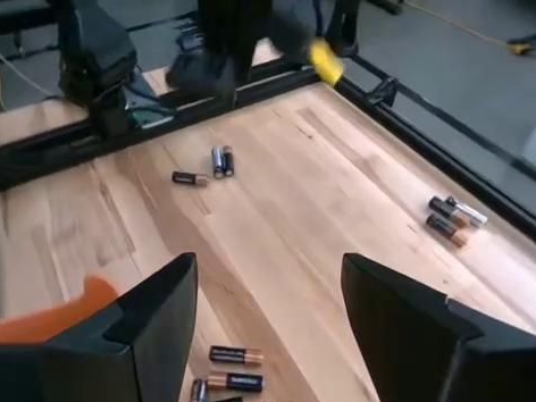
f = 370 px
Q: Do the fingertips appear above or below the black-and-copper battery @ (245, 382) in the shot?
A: above
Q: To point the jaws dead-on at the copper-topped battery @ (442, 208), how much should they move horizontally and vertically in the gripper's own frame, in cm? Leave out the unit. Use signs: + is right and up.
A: (23.3, -10.6)
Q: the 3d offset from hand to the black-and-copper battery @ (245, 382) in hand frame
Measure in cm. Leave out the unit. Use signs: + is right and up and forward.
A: (-0.7, -20.6, 15.3)
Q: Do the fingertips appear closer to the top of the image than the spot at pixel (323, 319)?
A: yes
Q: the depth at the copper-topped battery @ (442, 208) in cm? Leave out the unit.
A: 44.6
